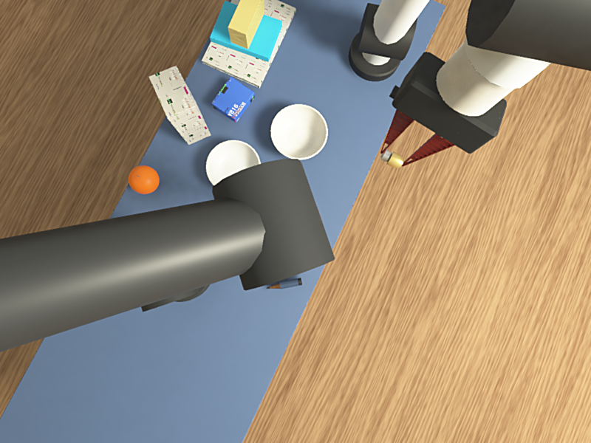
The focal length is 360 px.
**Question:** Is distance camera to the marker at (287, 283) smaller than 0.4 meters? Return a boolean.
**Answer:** false

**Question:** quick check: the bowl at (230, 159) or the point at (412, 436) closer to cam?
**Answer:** bowl at (230, 159)

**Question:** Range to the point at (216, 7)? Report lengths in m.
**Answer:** 1.80

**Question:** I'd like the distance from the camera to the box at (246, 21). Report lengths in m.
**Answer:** 0.84

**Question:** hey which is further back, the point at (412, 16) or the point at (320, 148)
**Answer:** point at (320, 148)

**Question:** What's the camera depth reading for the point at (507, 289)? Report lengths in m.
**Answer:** 1.72

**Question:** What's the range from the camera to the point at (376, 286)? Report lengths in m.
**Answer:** 1.70

